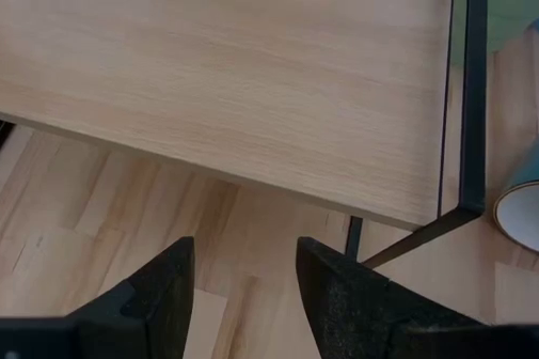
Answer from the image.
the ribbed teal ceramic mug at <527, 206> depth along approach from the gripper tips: 19.1 centimetres
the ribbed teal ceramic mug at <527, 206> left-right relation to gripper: Right
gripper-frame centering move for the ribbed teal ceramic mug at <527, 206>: Right 26.6 centimetres / down 5.9 centimetres
